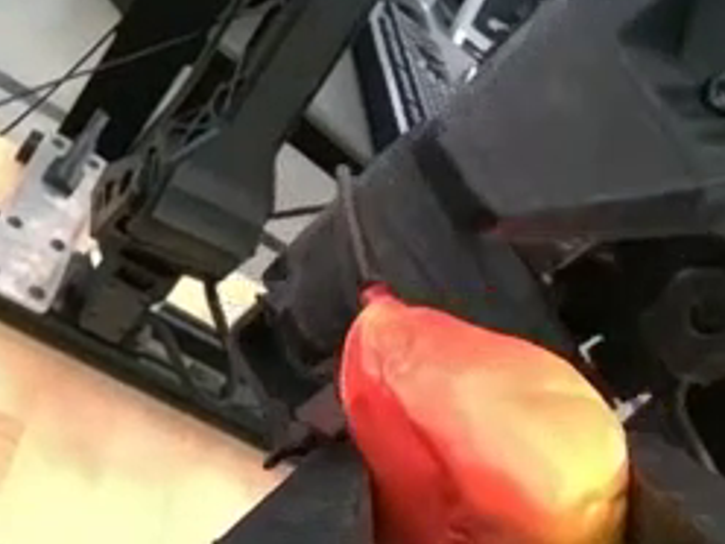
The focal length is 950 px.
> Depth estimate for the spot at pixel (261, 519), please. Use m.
Roughly 0.082 metres
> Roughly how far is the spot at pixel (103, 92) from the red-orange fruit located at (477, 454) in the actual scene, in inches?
Roughly 33.6 inches
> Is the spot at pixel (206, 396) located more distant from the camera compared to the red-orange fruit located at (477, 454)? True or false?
True
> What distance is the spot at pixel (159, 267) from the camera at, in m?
Roughly 0.582 metres
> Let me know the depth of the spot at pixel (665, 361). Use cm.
Roughly 16.4 centimetres
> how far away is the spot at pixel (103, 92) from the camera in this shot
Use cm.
Roughly 88.8 centimetres
